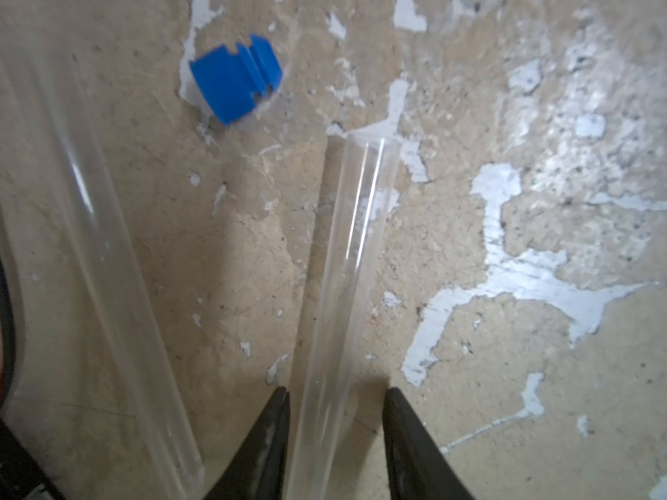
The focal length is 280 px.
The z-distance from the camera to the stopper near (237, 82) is 7.2 cm.
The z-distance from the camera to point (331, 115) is 8.2 cm.
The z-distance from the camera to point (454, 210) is 8.4 cm.
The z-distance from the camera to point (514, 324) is 9.0 cm.
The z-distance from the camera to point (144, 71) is 8.6 cm.
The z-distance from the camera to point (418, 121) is 8.0 cm.
